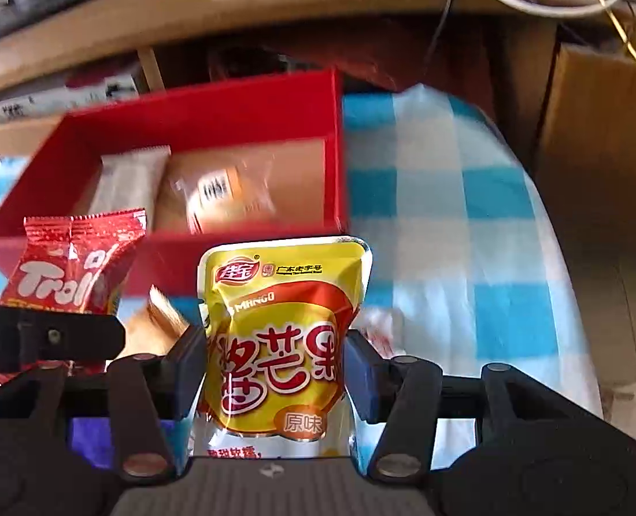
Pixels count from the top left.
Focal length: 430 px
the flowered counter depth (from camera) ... flowered counter not visible
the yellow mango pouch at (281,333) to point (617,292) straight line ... 24.2 inches
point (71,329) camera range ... 4.9 inches
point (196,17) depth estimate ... 12.8 inches
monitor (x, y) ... no monitor in view
